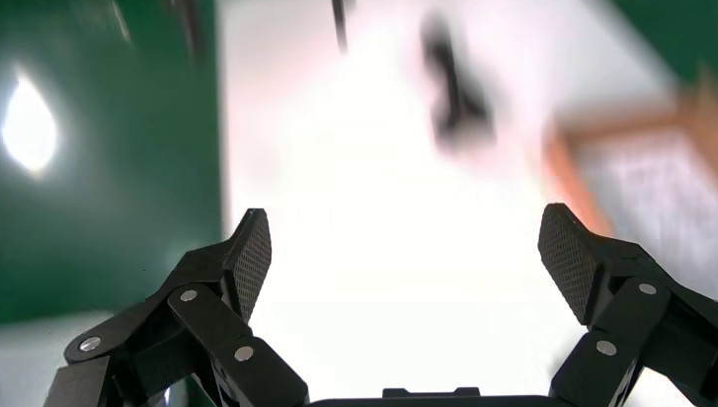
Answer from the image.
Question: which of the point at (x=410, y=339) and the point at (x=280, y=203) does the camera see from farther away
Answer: The point at (x=280, y=203).

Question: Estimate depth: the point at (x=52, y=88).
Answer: 48.2 cm.

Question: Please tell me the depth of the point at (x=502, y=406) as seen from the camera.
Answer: 6.6 cm.

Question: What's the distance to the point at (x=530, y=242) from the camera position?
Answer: 39.7 cm.

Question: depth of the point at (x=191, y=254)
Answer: 12.0 cm.

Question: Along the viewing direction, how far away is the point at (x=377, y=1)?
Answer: 56.2 cm.

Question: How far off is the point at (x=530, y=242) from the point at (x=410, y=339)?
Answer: 14.7 cm.

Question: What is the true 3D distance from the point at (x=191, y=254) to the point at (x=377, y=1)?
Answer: 52.9 cm.

